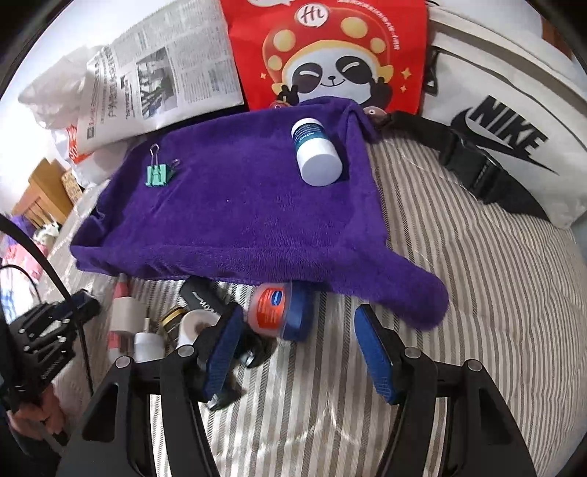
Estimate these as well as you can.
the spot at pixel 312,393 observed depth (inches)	4.4
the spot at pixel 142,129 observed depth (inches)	9.2
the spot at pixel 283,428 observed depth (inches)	4.0
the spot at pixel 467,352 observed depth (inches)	4.1
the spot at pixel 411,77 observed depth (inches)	7.2
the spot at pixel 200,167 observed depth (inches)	9.5
